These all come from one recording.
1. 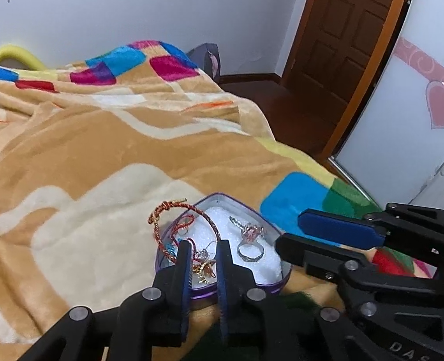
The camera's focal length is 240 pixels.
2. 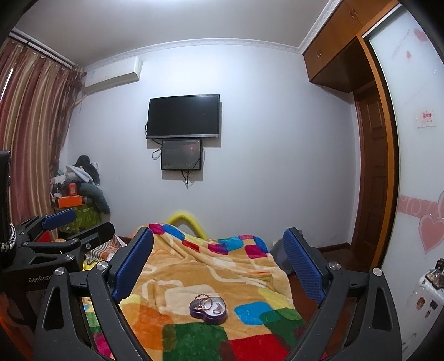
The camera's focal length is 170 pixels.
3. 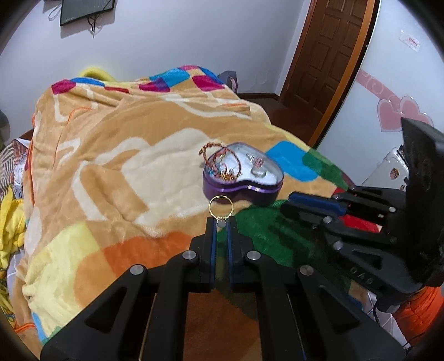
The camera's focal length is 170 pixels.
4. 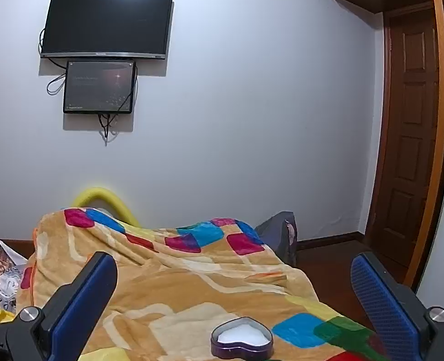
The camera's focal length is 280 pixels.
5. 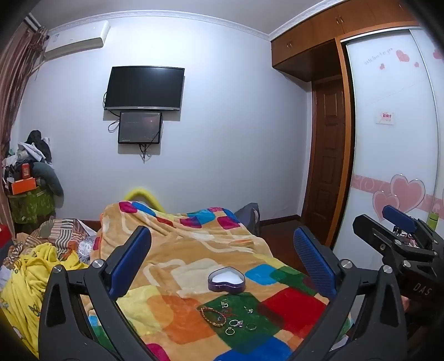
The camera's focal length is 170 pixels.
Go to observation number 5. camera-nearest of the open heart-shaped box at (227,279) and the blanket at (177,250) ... the open heart-shaped box
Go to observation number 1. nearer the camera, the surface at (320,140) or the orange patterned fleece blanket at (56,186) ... the orange patterned fleece blanket at (56,186)
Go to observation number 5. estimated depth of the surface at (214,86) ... 156.1 cm
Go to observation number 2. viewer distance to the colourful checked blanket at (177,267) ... 58.0 cm
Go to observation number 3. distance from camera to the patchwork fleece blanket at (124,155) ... 22.8 cm
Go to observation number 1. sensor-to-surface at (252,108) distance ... 51.9 cm
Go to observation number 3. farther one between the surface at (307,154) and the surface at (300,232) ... the surface at (307,154)
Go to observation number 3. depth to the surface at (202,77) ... 61.2 cm
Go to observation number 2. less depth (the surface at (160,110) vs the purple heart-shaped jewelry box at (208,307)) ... the purple heart-shaped jewelry box at (208,307)
